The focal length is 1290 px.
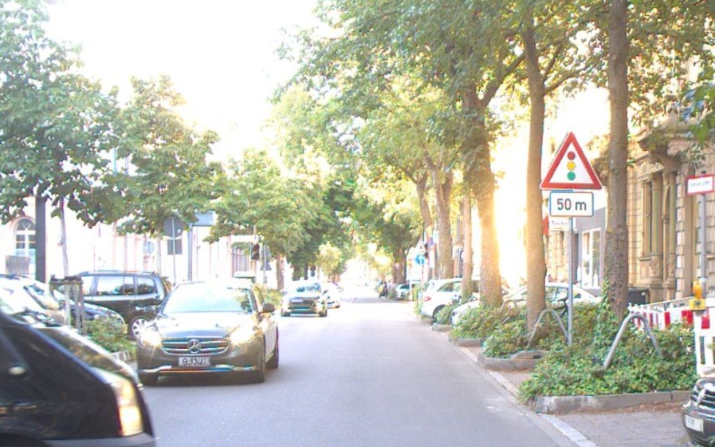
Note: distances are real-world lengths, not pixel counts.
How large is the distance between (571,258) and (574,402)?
40113 millimetres

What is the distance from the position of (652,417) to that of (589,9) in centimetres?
636

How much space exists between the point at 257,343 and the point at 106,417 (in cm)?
1165

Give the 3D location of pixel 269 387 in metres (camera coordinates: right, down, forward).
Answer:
(-1.26, 2.24, 18.50)

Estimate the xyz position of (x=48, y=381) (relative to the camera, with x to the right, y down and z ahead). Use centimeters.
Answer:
(-165, 81, 704)

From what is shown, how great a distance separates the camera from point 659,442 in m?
11.8

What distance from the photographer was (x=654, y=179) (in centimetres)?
3721

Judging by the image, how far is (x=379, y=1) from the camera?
23.0 metres

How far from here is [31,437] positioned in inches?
290

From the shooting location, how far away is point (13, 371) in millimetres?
7035

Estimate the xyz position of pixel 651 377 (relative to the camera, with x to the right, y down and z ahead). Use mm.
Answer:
(3504, 1741, 15079)

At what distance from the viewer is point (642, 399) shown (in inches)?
580

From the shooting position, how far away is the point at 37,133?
2639 cm

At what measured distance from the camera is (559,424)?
13.8 metres

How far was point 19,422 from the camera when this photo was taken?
7167mm

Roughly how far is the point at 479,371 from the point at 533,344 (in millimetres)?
1622
